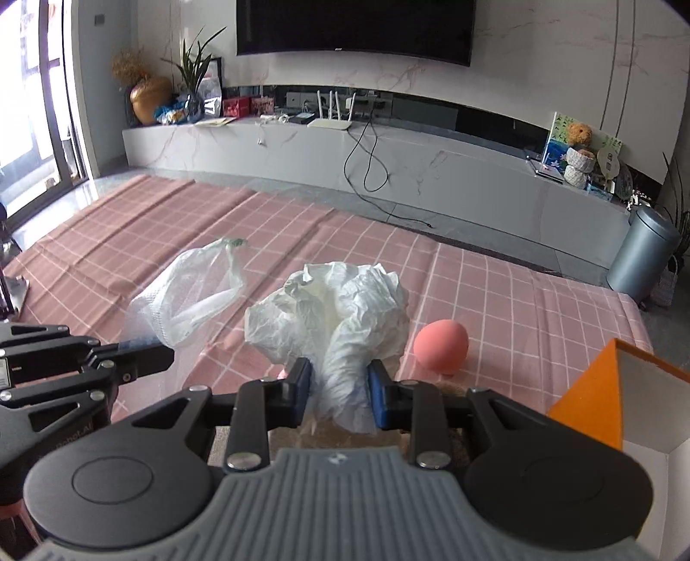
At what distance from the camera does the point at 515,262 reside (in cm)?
119.9

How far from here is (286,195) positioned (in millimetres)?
1534

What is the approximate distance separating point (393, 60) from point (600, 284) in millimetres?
1415

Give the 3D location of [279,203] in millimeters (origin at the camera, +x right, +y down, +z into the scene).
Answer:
(-109, -156, 558)

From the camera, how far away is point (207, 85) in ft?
5.34

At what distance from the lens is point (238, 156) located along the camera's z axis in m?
1.63

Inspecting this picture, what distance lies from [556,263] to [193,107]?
216.3 centimetres

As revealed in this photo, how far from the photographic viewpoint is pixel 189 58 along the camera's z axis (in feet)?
4.73

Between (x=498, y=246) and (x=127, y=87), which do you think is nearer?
(x=498, y=246)

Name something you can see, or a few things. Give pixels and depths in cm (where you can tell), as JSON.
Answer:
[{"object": "orange box", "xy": [595, 393], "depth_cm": 17.3}, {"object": "marble TV bench", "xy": [388, 160], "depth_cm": 135.4}, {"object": "checked cloth", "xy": [518, 294], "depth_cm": 39.1}, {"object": "grey bin", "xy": [643, 255]}, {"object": "crumpled white cloth", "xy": [337, 311], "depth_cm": 15.2}, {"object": "pink soft ball", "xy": [441, 345], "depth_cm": 27.7}]

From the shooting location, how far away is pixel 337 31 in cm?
115.7

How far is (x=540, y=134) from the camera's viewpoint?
1196 mm

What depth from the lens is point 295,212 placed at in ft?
1.74

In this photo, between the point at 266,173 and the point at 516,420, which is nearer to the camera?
the point at 516,420

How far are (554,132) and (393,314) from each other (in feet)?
5.12

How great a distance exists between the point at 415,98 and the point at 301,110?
0.64 meters

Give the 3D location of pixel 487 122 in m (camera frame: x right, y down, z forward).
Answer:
(0.702, -0.801, 1.283)

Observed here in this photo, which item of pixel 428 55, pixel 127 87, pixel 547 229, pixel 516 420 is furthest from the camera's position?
pixel 127 87
